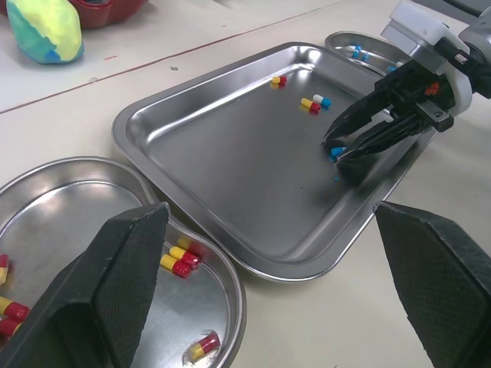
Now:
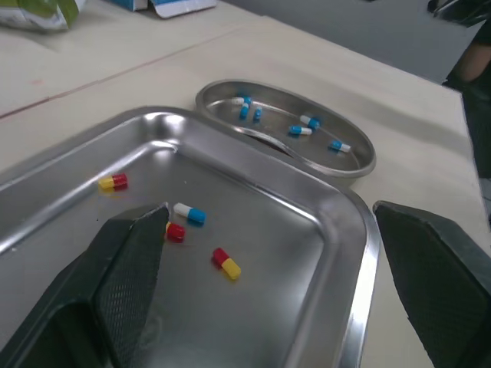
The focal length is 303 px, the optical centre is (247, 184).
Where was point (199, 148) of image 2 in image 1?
[326, 71]
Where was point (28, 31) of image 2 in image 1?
out of view
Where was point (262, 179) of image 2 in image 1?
[366, 92]
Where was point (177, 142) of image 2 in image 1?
[313, 66]
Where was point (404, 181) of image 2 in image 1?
[473, 112]
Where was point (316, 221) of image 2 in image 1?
hidden
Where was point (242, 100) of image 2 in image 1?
[353, 47]
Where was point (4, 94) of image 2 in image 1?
[210, 31]
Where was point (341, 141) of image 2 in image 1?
hidden
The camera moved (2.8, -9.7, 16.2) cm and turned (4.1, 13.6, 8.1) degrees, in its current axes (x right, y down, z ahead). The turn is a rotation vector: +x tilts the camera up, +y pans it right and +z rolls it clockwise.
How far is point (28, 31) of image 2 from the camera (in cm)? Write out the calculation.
Same point in image 1: out of view, so can't triangulate
Depth ≈ 34.9 cm
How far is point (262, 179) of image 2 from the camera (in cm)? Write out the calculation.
Same point in image 1: (366, 92)
Lens distortion: small
Corrected for the turn = (366, 92) rotated by (-4.1, -13.6, -8.1) degrees = (276, 110)
Parallax in y = 110 - 179 = -69 px
Pixels from centre = 110 - 184 = -74 px
Depth = (focal length * move down - pixels from centre * move ahead) / parallax = (303 * (-9.7) - (-74) * 16.2) / (-69) = (-2939.1 - (-1198.8)) / (-69) = -1740.3 / (-69) = 25.2 cm
